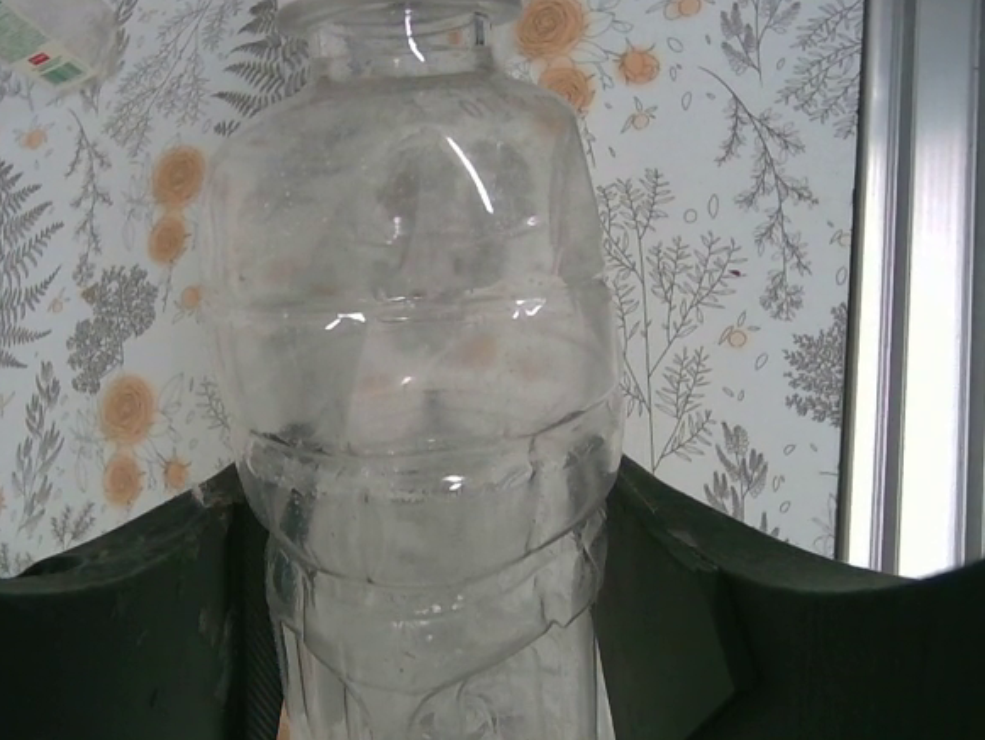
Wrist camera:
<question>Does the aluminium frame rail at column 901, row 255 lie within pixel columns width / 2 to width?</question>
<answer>yes</answer>
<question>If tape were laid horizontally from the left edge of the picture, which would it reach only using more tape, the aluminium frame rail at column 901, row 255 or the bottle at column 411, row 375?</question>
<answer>the aluminium frame rail</answer>
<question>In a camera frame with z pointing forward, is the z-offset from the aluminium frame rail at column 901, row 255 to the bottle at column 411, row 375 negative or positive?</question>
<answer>negative</answer>
